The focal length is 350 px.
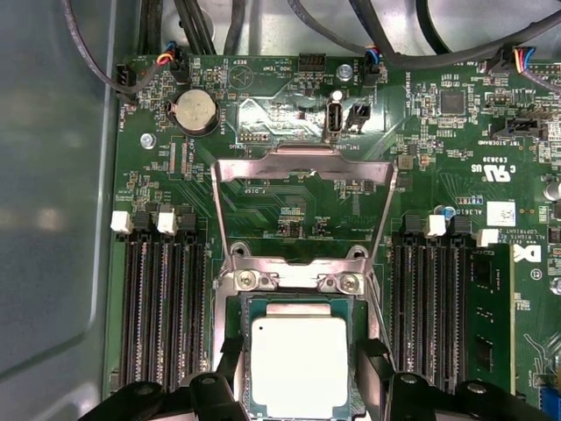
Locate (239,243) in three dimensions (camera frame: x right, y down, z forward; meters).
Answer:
(-0.019, 0.013, 0.163)

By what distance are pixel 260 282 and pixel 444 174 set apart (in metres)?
0.100

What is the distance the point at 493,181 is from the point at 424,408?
0.378 feet

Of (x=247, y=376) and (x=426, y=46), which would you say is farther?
(x=426, y=46)

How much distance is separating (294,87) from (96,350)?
0.155m

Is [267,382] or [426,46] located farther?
[426,46]

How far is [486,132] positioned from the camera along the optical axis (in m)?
0.163

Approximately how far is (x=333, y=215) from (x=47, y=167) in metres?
0.118

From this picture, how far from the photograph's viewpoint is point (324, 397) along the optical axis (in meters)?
0.149

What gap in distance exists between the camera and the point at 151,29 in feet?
0.612

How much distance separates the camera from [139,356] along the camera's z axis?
0.160m

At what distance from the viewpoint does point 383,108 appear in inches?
6.52

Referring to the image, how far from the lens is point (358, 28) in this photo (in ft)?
0.599

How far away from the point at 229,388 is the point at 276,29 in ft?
0.566

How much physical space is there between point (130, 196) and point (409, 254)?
13.5cm

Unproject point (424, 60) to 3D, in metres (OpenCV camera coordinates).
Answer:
(0.066, -0.071, 0.157)

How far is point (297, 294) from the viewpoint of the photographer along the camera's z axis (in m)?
0.157

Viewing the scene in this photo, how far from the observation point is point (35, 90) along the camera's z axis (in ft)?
0.388

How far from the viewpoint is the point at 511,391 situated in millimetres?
123

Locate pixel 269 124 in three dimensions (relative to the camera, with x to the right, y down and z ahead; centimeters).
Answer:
(-0.5, -4.4, 16.7)
